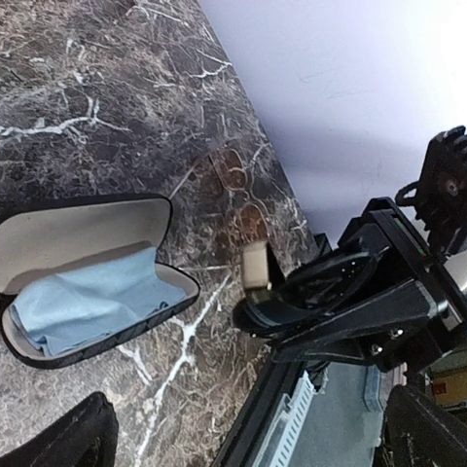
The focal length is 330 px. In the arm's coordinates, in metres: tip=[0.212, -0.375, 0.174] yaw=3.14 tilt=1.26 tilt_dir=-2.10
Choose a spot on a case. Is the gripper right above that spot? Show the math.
Case: at (40, 233)
Going straight down, the gripper lands at: (38, 394)
Error right in the picture ≈ -0.034 m
Error up in the picture ≈ 0.092 m
Picture right, in the arm's axes = (cos(yaw), sin(yaw)) = (cos(3.14), sin(3.14)) = (-1.000, 0.002)
Picture up, in the arm's axes = (-sin(yaw), cos(yaw)) = (-0.002, -1.000)
Move = error right × picture right + error up × picture up = -0.034 × (-1.000, 0.002) + 0.092 × (-0.002, -1.000) = (0.034, -0.092) m
Target = tip + move = (0.212, -0.375) + (0.034, -0.092) = (0.246, -0.467) m
Length of the move = √(0.034² + (-0.092)²) = 0.098 m
Lined up (within 0.02 m)? 0.098 ≥ 0.02, so no
